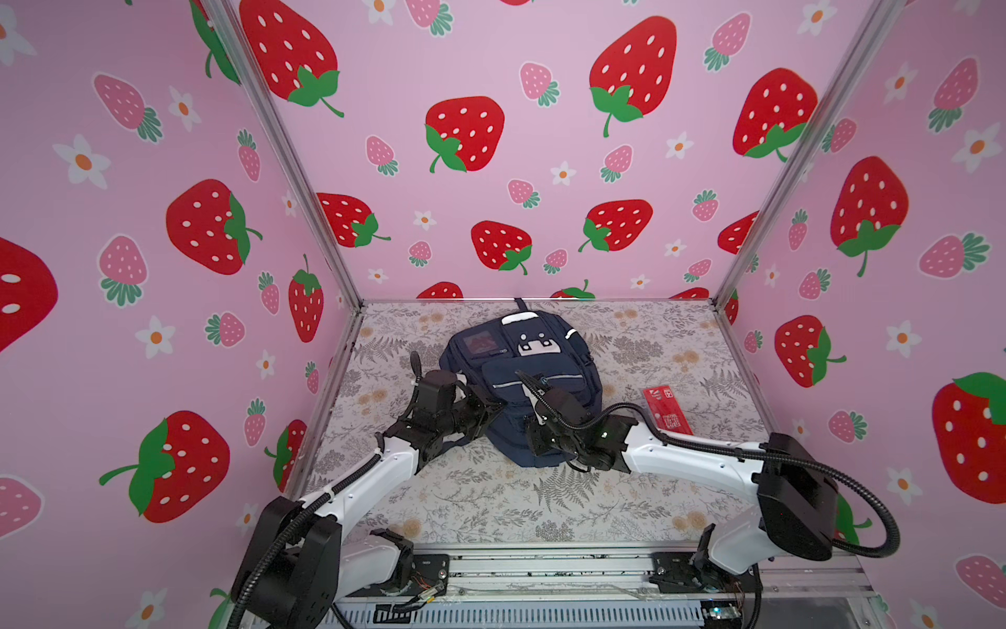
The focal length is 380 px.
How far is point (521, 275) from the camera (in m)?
1.21
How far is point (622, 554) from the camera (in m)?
0.79
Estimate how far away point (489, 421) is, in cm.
78.4
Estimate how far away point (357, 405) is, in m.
1.00
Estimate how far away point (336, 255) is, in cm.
111.0
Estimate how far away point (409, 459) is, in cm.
58.7
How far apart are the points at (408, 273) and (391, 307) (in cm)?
12.8
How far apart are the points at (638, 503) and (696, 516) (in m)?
0.12
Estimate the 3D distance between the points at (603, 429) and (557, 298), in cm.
73.2
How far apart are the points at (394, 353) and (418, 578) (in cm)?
59.0
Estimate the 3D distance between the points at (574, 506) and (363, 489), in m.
0.51
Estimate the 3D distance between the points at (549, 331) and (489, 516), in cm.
49.6
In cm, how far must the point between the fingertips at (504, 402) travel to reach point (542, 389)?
15.2
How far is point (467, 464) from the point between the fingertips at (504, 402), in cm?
18.8
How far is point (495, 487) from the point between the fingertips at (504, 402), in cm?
19.8
